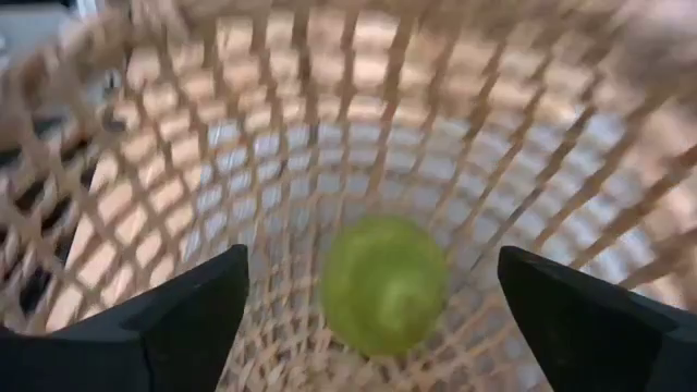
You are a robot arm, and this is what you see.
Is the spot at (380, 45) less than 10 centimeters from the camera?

no

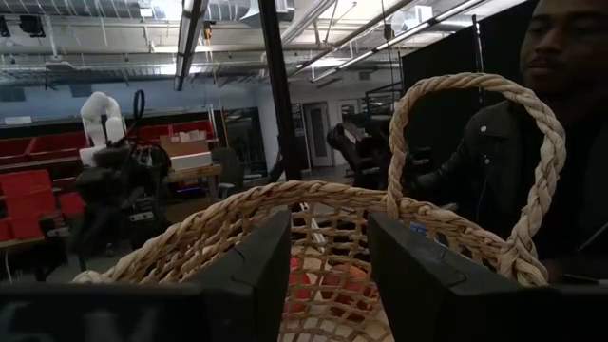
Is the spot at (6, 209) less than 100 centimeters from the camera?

no

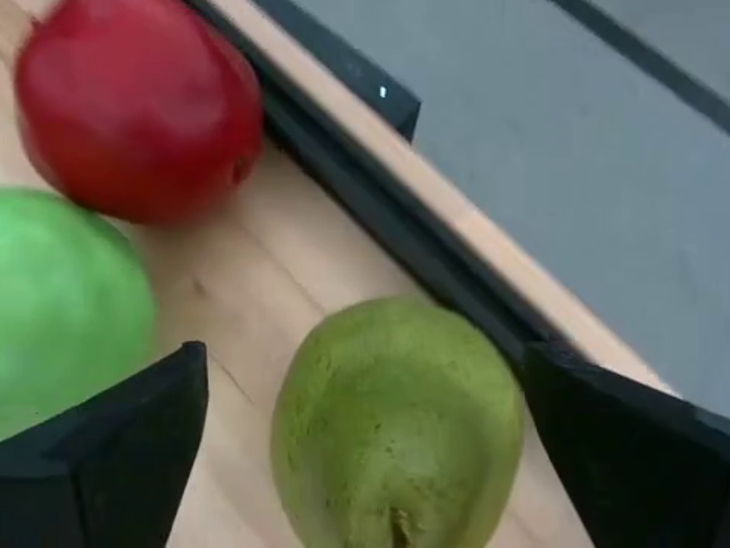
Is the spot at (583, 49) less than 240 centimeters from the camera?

yes

